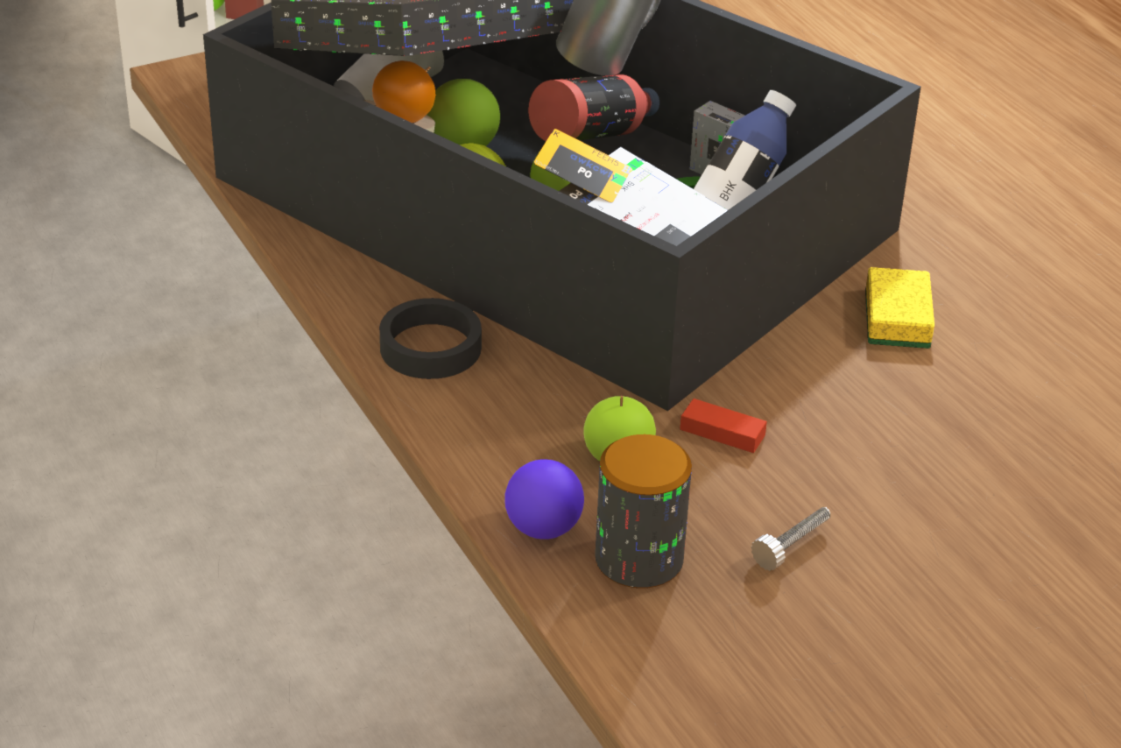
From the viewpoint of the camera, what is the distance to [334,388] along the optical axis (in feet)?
9.93

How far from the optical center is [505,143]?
2.20m

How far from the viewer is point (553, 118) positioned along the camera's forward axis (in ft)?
6.66

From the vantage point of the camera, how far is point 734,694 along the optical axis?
1566 mm

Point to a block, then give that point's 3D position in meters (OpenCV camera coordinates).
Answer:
[723, 426], at (0.146, 0.047, 1.800)

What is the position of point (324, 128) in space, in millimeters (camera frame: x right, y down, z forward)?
(-232, -241, 1975)

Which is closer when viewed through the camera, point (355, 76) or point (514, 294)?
point (514, 294)

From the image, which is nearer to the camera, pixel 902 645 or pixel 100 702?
pixel 902 645

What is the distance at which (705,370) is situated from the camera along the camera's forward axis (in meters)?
1.87

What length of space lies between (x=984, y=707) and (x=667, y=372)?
0.43 m

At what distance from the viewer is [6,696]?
2.52 metres

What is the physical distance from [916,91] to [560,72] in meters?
0.47

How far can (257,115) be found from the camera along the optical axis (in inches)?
80.15

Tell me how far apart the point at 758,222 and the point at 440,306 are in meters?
0.32

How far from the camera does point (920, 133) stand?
2.25 metres

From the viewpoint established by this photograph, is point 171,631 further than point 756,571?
Yes

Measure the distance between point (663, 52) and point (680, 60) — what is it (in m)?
0.02

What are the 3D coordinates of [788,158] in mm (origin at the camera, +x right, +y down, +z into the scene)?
(241, -227, 2126)
